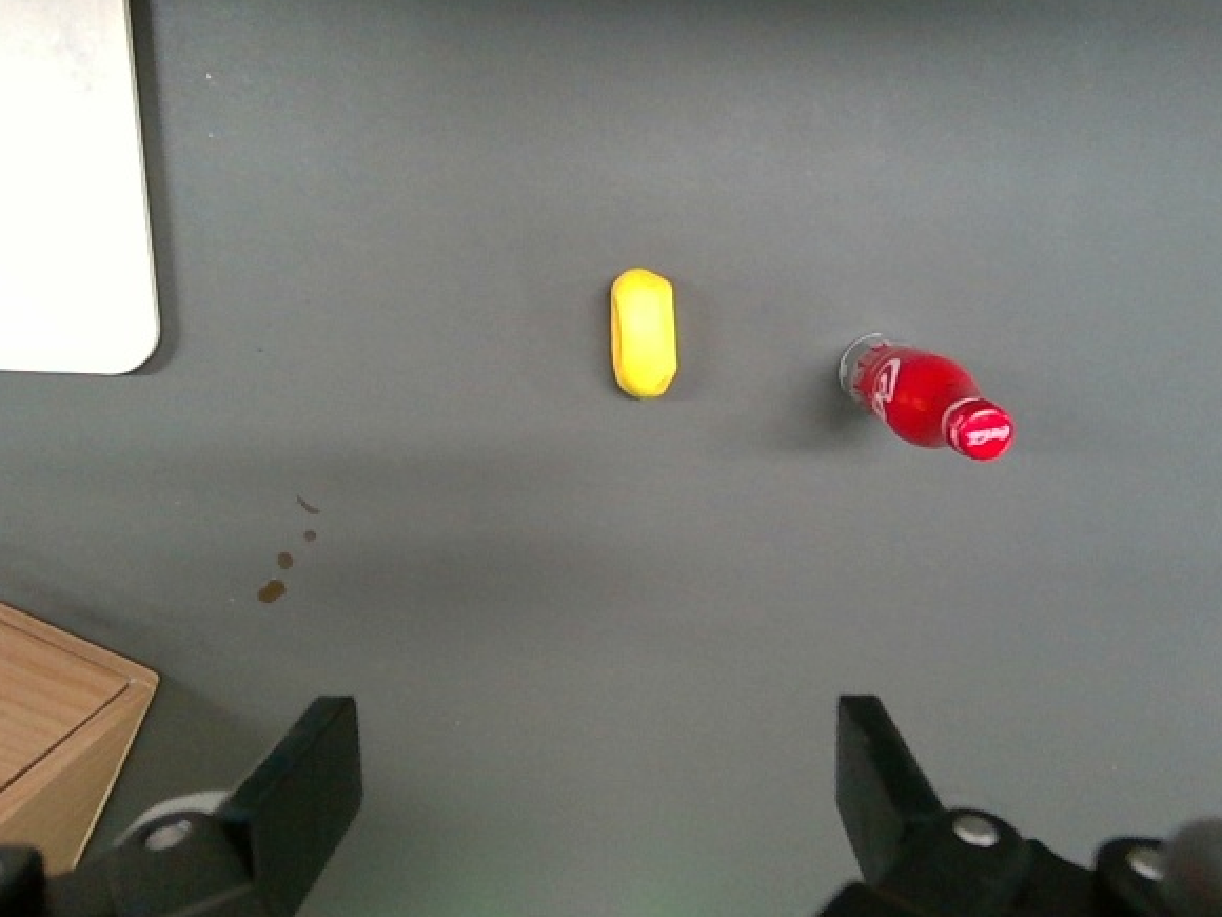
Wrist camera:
Query: Should a gripper that must stay clear of the yellow lemon avoid moving right from the coke bottle at (919, 399), as seen by the camera?
Result: no
Query: Is it accurate to tell a viewer of this photo that the yellow lemon sits on the right side of the coke bottle at (919, 399)?
Result: no
Query: Hooking the cream tray at (43, 148) and towing it rightward across the picture would take it which way, toward the centre or away from the centre?
Result: toward the centre
